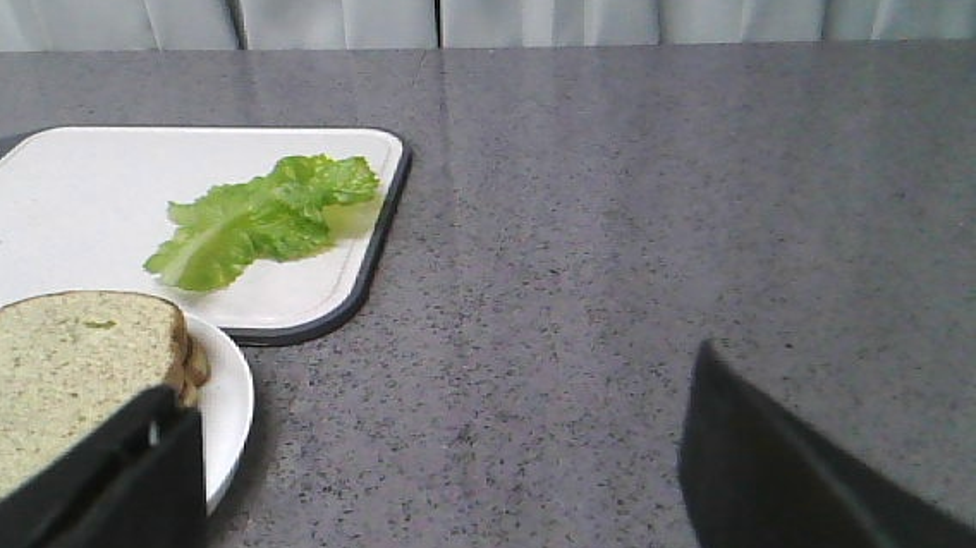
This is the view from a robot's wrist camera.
- Is the plate at [225, 404] farther from the left or right edge of the photo?
= right
- Suppose the arm on whichever side of the frame is closer handles the plate at [225, 404]. Is that the left-side arm?
= yes
- Which side of the gripper, right or left, faces away from the green lettuce in the camera image?
= right
